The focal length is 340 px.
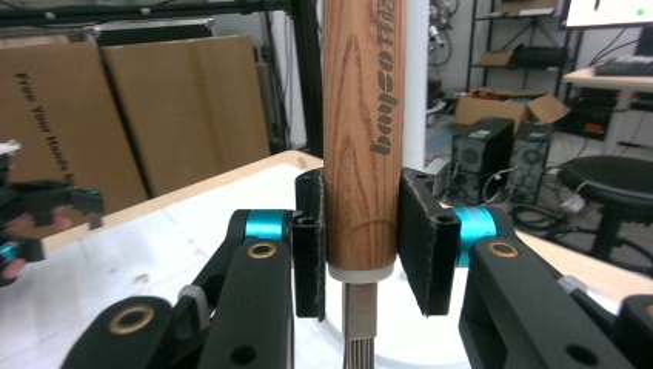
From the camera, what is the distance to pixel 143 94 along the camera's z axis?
1667mm

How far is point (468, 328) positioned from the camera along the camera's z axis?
7.3 centimetres

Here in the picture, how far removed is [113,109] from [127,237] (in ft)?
4.815

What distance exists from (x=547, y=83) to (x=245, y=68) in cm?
222.0

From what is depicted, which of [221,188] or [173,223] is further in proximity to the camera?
[221,188]

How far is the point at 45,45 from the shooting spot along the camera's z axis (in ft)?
4.808

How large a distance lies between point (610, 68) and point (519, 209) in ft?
2.217

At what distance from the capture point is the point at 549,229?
142.5 cm

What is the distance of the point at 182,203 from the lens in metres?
0.602

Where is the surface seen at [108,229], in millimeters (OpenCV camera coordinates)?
(-352, 75, 539)

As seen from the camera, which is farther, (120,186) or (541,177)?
(120,186)

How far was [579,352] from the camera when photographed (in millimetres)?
45

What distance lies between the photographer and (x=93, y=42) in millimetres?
1608

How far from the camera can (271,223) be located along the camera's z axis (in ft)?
0.270

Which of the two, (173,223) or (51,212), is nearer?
(51,212)

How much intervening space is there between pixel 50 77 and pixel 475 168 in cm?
200.4

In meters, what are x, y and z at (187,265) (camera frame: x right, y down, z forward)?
(-0.183, 0.107, 0.438)

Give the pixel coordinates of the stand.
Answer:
(416, 76)
